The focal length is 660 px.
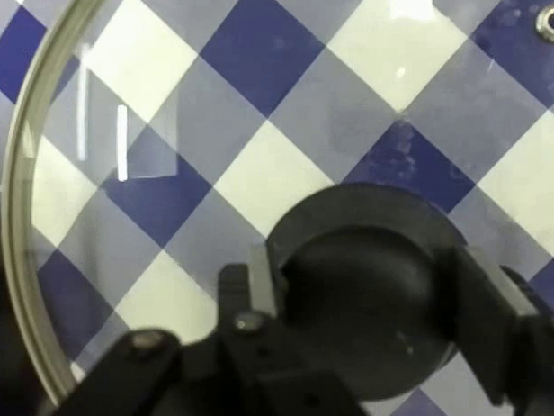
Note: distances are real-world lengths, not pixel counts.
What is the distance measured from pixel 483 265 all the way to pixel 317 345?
0.044 m

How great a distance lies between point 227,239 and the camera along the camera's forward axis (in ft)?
1.040

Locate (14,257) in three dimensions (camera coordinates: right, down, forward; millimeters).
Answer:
(-96, 18, 236)

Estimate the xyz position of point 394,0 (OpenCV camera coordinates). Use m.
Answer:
(0.050, -0.090, 0.290)

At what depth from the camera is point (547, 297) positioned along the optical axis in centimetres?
29.4

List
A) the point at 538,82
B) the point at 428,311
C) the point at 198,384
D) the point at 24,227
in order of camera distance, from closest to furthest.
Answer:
1. the point at 198,384
2. the point at 428,311
3. the point at 24,227
4. the point at 538,82

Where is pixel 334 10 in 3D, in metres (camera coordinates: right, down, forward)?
(0.025, -0.088, 0.296)

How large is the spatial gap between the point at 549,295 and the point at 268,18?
0.174 metres

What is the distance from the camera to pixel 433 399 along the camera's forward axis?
0.305m

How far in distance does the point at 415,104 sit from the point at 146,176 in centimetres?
13.2

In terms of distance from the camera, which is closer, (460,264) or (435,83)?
(460,264)

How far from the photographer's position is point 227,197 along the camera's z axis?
1.035 feet

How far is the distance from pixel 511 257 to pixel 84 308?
208 millimetres

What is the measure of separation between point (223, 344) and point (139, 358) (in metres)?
0.017

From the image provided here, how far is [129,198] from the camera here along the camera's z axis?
1.068 feet

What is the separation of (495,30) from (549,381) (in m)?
0.208

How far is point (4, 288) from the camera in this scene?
291 millimetres

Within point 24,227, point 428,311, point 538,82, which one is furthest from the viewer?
point 538,82

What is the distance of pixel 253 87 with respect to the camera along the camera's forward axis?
30.8 centimetres

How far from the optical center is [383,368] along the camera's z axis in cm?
16.0

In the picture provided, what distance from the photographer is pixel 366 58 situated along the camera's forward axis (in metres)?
0.296

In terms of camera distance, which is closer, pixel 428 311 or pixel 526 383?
pixel 526 383

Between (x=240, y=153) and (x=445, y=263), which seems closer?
(x=445, y=263)
